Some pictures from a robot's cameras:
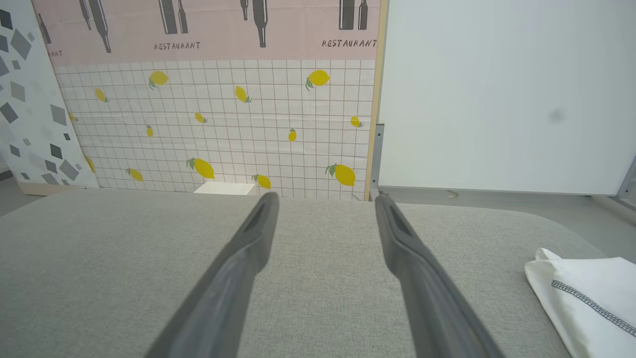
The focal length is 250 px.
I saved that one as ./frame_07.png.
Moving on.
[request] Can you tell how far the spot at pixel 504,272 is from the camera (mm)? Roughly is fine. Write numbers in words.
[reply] Two hundred ninety-two millimetres
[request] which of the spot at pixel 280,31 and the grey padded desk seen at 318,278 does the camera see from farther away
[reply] The spot at pixel 280,31
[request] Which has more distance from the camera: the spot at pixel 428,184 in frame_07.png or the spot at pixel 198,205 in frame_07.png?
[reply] The spot at pixel 428,184 in frame_07.png
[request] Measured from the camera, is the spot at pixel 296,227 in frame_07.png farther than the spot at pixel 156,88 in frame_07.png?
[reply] No
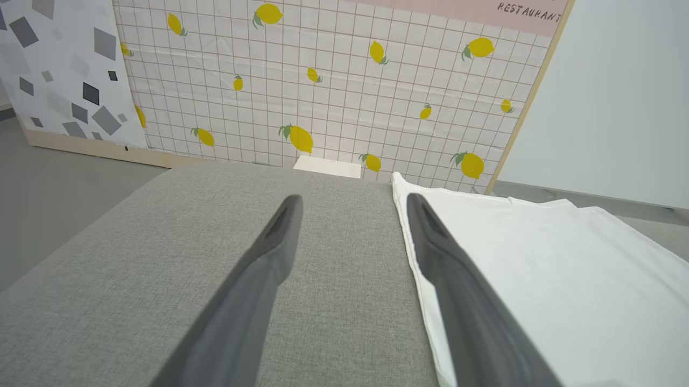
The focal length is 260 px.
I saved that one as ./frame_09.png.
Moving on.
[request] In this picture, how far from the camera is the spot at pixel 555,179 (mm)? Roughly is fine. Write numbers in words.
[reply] One thousand ninety millimetres
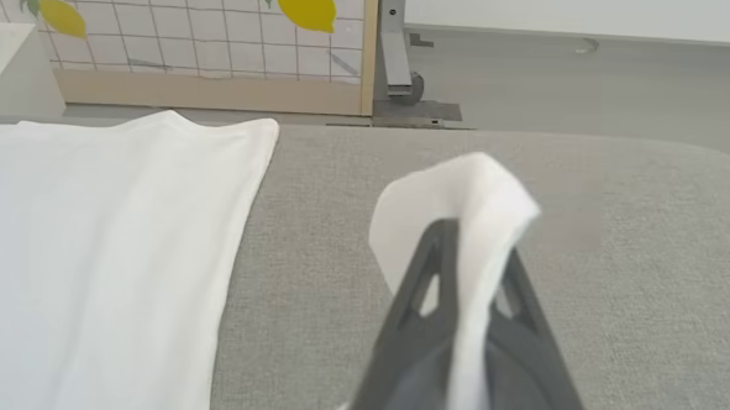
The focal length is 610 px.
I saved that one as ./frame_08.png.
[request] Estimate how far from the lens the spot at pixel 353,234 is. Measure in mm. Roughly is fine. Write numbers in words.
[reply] Three hundred sixty-three millimetres
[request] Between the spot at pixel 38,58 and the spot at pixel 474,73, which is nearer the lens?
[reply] The spot at pixel 38,58
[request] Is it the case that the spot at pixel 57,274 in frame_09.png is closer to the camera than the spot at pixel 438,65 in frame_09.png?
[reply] Yes
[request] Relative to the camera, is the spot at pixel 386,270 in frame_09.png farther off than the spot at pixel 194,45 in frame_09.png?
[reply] No
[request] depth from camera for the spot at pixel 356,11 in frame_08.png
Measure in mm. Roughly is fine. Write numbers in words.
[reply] Eight hundred sixty-nine millimetres
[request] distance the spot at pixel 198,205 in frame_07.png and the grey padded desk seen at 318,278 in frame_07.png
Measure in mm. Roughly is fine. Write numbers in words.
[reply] Two hundred eighty millimetres
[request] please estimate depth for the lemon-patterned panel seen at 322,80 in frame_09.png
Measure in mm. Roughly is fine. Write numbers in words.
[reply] Eight hundred seven millimetres
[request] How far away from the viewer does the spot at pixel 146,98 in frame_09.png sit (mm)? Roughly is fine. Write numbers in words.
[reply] Eight hundred eighty millimetres
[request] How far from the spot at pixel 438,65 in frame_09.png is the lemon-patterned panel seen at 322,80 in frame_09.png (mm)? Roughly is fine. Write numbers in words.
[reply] Three hundred forty-one millimetres
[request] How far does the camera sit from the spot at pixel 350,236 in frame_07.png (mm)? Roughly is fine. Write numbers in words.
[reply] Three hundred fifty-one millimetres
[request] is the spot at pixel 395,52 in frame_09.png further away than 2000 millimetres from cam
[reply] No
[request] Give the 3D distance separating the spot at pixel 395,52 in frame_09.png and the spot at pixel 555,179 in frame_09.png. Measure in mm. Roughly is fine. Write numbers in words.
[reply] Eight hundred ninety-two millimetres
